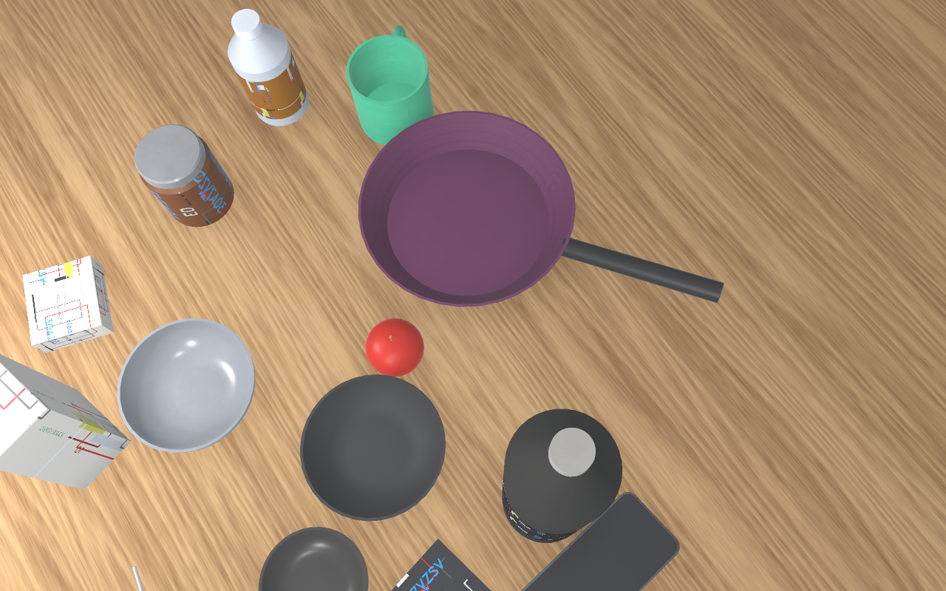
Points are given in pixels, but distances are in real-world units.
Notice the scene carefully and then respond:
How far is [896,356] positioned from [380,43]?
66.4 cm

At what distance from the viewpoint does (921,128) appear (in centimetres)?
94.8

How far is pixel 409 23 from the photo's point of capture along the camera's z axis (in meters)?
1.019

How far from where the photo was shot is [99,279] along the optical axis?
893 millimetres

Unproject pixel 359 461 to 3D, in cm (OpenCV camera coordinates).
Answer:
(-11.8, 17.2, 82.8)

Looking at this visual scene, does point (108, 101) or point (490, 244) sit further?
point (108, 101)

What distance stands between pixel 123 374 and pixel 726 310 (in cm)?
64.7

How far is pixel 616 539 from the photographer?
79.1 cm

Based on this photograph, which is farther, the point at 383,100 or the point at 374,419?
the point at 383,100

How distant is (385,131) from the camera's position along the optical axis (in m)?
0.929

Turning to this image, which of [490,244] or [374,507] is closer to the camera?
[374,507]

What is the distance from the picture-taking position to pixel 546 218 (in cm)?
91.7

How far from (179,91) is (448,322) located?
45.5cm

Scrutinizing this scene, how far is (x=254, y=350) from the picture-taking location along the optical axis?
0.877 metres

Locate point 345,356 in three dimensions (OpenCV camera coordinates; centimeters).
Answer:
(-13.9, 6.7, 87.1)

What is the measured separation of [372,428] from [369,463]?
0.121 feet

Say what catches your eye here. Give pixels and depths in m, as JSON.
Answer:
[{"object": "box", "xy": [67, 304], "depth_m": 0.868}, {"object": "jar", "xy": [184, 175], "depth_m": 0.831}]

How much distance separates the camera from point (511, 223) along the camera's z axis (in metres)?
0.916
